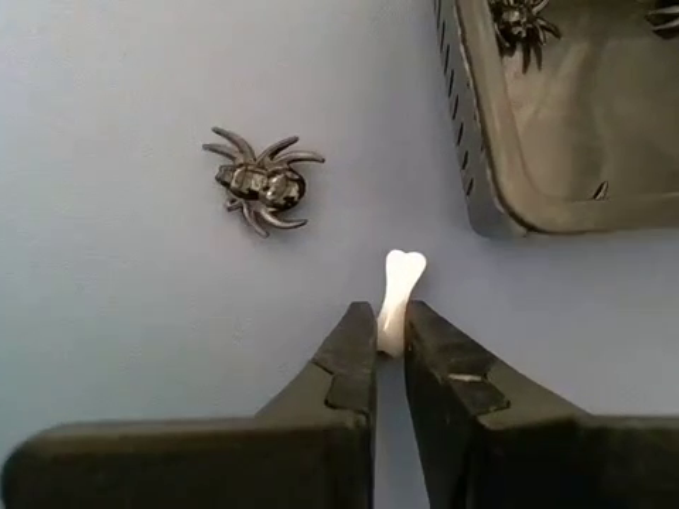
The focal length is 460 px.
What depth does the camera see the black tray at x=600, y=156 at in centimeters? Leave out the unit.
12.4

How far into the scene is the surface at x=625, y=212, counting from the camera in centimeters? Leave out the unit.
6.4

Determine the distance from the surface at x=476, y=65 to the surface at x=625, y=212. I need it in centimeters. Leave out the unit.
3.1

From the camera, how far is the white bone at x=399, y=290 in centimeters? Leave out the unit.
11.3

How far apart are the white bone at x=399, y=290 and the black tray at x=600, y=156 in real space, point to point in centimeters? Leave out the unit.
6.8

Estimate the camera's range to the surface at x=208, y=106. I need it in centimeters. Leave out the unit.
12.7

